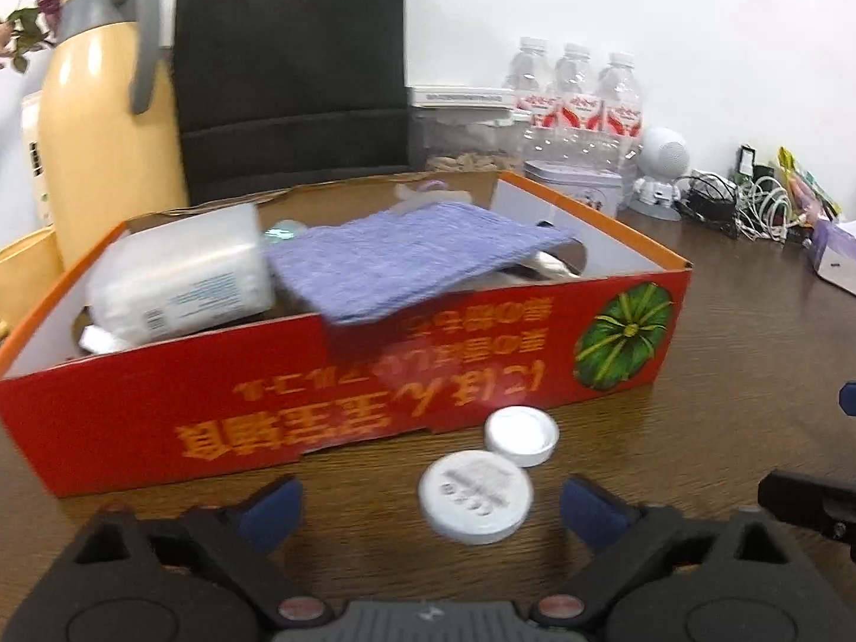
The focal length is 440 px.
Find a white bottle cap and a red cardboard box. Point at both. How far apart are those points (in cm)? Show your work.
White bottle cap: pixel (476, 497), depth ≈ 15.5 cm
Red cardboard box: pixel (256, 395), depth ≈ 15.0 cm
Offset in the image plane ≈ 8.7 cm
Depth offset = 15.5 − 15.0 = 0.5 cm
Distance = √(offset in the image plane² + depth offset²) = √(8.7² + 0.5²) = 8.7 cm
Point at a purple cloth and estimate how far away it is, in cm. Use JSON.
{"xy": [364, 269], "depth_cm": 15.1}
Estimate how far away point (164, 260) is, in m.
0.164
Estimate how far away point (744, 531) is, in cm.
7.2
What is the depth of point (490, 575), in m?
0.138
